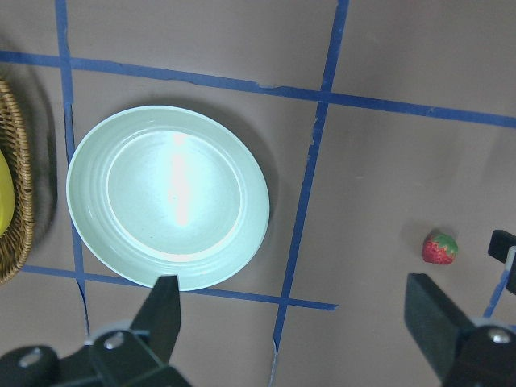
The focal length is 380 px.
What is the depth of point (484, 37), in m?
0.323
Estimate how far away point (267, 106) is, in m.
0.351
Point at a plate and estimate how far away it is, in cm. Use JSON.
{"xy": [167, 195], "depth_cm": 38.3}
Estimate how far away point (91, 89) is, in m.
0.349
